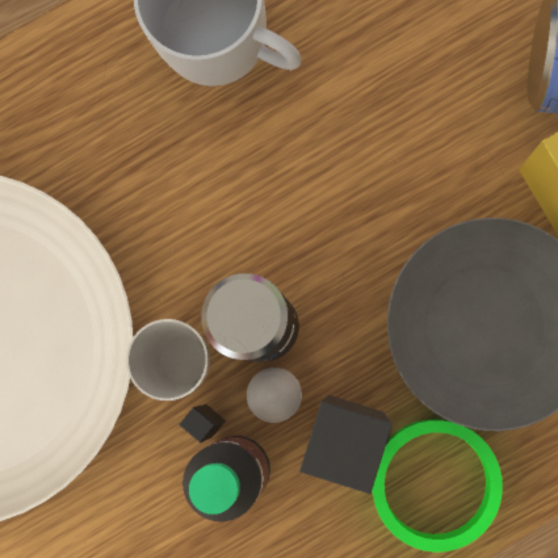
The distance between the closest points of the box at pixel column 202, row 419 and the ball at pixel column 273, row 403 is 0.9 inches.
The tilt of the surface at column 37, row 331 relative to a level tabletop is 0°.
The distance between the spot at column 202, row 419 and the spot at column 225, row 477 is 2.8 inches.
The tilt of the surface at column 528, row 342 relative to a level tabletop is 0°.
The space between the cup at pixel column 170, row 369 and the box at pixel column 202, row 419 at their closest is 0.4 inches.
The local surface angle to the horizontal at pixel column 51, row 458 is 20°.
